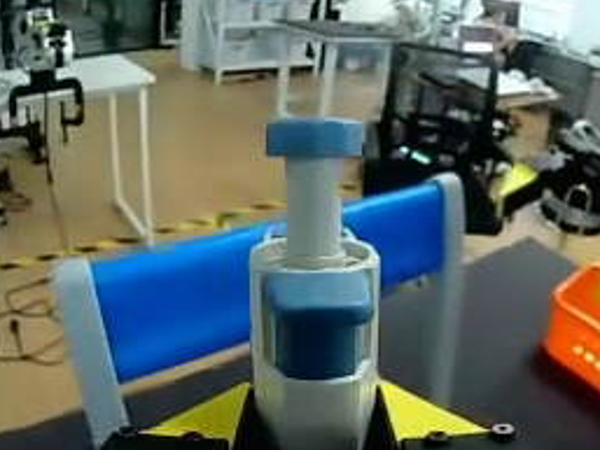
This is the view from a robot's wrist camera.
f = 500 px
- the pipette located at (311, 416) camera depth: 0.10 m
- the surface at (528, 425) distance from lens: 0.49 m
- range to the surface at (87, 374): 0.24 m
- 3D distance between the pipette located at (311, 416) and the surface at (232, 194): 2.48 m
